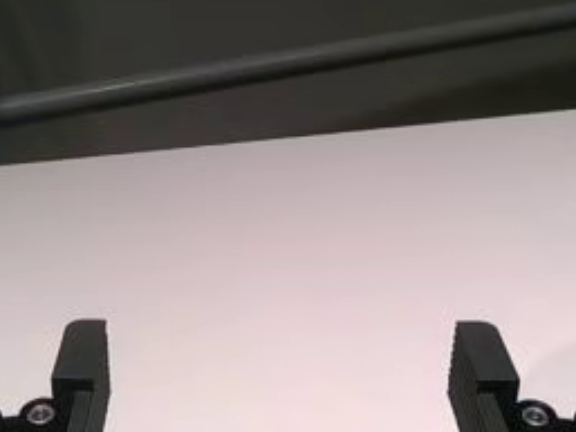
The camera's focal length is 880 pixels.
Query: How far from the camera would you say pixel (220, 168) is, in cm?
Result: Around 47.0 cm
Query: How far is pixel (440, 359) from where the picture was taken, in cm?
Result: Around 32.6 cm
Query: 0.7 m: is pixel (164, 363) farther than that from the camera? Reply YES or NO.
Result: NO
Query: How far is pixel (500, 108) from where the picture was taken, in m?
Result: Around 1.092 m
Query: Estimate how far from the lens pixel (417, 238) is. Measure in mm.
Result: Around 402 mm
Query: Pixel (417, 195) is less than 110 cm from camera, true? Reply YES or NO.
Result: YES
